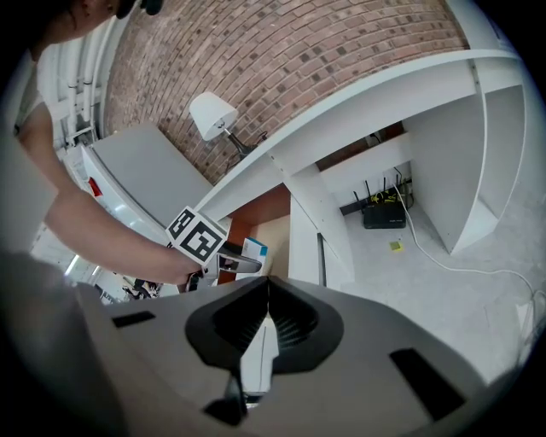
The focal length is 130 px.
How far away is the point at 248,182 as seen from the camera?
0.994ft

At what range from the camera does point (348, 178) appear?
623mm

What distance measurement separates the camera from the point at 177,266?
0.592 ft

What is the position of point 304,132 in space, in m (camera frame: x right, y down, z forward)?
(0.059, -0.148, 0.207)

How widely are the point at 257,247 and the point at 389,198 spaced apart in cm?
90.4

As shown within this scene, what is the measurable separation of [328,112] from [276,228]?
1.184 feet

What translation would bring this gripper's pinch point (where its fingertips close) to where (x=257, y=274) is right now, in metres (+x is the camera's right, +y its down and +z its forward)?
(-0.026, 0.086, 0.176)

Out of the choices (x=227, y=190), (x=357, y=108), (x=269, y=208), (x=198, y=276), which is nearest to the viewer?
(x=357, y=108)

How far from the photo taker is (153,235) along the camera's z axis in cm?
60.9

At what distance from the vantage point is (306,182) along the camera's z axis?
378mm

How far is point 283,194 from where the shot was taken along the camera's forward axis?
1.155 ft

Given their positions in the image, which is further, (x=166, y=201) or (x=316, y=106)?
(x=166, y=201)

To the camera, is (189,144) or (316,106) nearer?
(316,106)

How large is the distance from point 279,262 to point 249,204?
8.00 inches

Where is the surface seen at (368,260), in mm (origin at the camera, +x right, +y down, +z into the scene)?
(524, 248, 578)

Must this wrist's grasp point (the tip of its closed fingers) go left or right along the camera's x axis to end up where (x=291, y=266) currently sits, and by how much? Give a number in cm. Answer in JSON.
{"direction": "right", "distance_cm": 4.4}

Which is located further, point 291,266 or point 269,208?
point 269,208

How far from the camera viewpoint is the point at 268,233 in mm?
466

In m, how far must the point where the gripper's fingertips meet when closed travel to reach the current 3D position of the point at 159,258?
0.184

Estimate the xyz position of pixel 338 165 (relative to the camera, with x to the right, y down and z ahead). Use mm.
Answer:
(340, -252, 592)

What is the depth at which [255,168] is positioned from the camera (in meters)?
0.274

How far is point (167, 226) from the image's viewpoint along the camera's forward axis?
0.609 metres

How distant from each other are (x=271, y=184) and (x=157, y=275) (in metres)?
0.287

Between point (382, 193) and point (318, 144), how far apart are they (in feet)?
2.588

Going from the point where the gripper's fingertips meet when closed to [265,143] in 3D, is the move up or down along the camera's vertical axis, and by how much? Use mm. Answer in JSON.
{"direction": "up", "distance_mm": 156}

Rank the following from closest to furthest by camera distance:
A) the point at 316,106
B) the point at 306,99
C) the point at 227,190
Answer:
the point at 316,106, the point at 227,190, the point at 306,99

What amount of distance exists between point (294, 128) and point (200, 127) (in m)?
0.570
